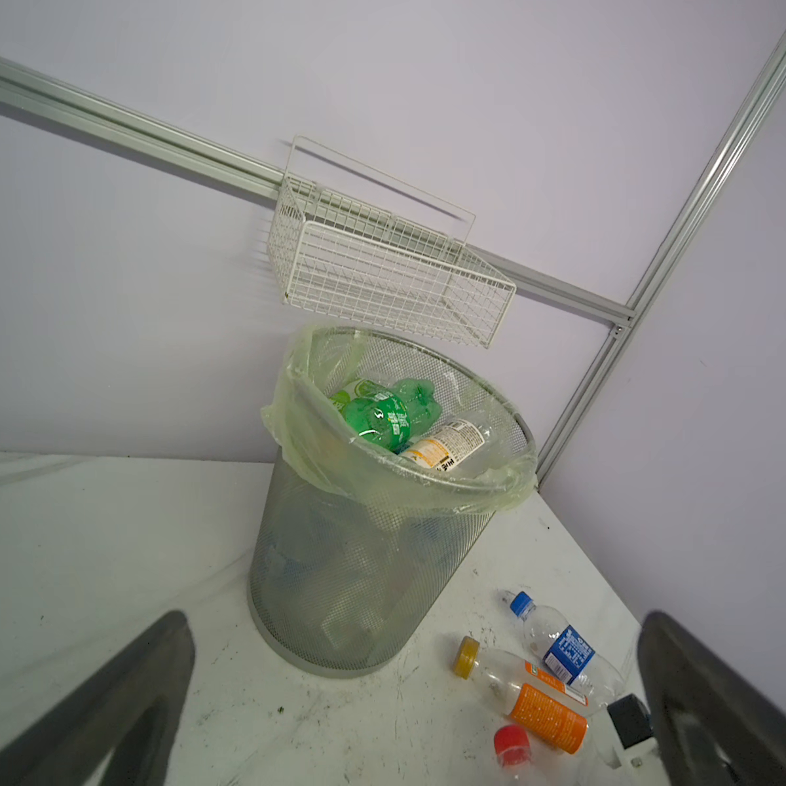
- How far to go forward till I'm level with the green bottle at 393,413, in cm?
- 32 centimeters.
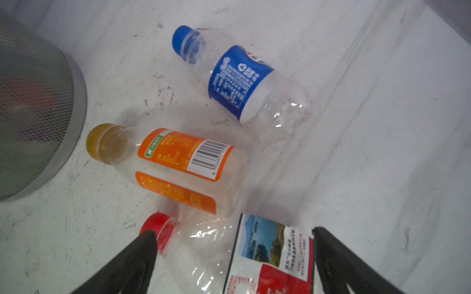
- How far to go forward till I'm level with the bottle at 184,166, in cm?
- 5 centimeters.
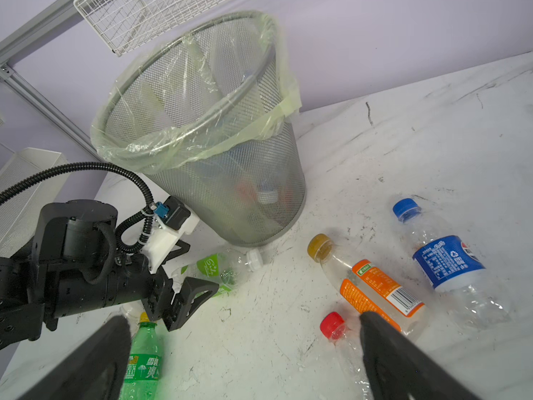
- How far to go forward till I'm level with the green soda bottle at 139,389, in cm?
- 13 centimeters.
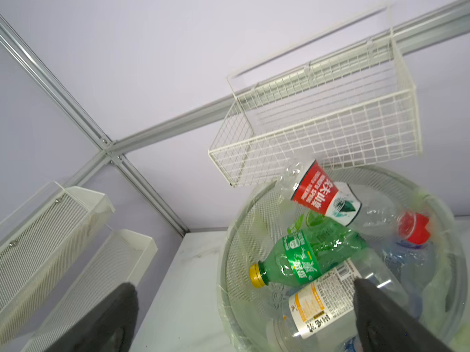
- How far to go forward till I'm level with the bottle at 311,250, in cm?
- 15 centimeters.
